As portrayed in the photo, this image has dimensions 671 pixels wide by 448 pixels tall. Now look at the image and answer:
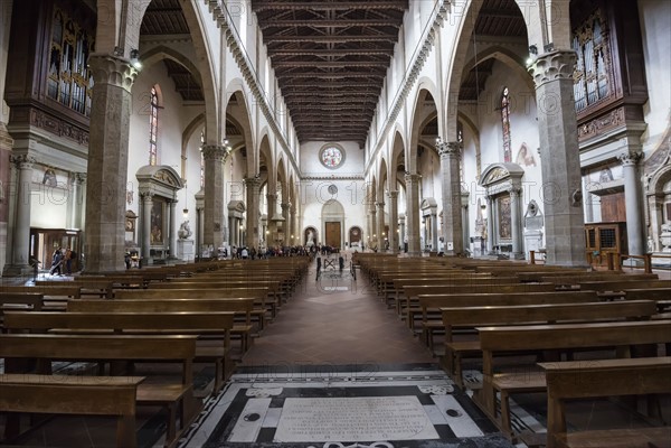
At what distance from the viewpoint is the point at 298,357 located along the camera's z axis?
11.8ft

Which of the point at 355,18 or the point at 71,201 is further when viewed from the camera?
the point at 355,18

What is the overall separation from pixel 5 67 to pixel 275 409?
13.9 meters

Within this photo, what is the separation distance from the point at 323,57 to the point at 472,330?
24604 millimetres

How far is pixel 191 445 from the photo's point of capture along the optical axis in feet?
6.73

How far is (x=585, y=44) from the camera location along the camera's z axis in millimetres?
12969

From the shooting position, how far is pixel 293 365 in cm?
335

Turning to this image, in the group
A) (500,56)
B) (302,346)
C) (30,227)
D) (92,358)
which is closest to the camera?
(92,358)

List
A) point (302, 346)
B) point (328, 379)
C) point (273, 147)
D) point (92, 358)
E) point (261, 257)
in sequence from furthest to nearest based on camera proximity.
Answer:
point (273, 147), point (261, 257), point (302, 346), point (328, 379), point (92, 358)

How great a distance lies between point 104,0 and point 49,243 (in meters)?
8.52

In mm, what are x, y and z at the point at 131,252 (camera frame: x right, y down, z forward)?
(-8350, 1167, 14344)

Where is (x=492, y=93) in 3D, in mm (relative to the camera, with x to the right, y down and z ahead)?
(8620, -7147, 19234)

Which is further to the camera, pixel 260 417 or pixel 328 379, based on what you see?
pixel 328 379

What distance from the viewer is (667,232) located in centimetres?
994

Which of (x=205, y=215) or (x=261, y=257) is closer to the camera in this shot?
(x=205, y=215)

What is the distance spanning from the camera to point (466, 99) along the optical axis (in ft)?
69.8

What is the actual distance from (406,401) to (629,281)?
3588 mm

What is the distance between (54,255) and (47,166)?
2.93 metres

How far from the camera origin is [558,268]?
21.2ft

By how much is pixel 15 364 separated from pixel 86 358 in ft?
3.36

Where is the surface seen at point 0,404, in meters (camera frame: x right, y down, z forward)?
(-1.37, 0.74, 1.43)

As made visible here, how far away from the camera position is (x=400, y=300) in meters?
5.85

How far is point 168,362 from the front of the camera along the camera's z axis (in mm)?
3199
